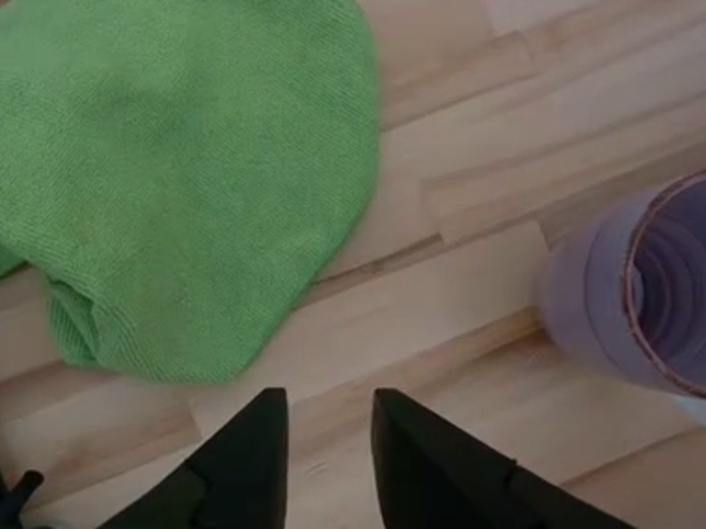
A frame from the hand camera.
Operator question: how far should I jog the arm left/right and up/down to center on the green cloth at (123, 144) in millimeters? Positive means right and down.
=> (-83, -36)
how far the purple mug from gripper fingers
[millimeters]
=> 250
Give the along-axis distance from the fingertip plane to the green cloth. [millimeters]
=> 193
